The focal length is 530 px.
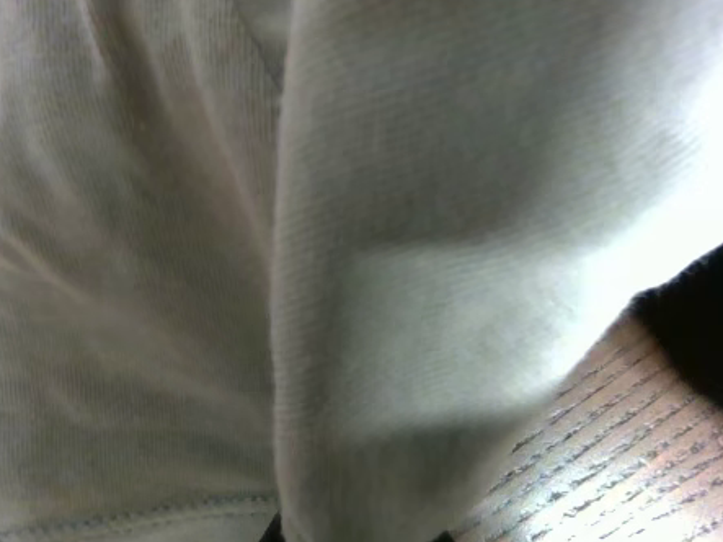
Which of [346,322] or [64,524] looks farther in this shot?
[64,524]

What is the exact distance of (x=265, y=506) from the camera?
0.323 feet

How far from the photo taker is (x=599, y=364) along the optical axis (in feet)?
0.32

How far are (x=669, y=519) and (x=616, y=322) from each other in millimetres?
37

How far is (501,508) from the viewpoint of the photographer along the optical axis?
97mm

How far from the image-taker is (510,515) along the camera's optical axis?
3.82 inches

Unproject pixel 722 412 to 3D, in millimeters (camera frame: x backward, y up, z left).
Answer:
(-96, -25, -65)

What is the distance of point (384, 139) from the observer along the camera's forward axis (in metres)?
0.07

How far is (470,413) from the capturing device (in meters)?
0.09

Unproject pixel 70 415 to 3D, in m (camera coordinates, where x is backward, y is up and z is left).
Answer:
(-0.103, -0.029, 0.058)

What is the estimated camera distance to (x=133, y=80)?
0.334ft

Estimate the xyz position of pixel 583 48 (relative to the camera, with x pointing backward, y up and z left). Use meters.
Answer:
(-0.065, 0.027, -0.027)

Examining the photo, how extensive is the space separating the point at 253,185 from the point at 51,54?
0.05m

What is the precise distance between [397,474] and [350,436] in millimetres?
10

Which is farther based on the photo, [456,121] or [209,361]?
[209,361]

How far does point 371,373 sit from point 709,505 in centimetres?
6.9

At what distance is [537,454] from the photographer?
3.81 inches

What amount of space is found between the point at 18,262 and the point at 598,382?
0.11m

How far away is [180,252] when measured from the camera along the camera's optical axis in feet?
0.34

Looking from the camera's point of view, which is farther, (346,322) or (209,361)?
(209,361)

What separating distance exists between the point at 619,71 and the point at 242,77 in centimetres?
6.3
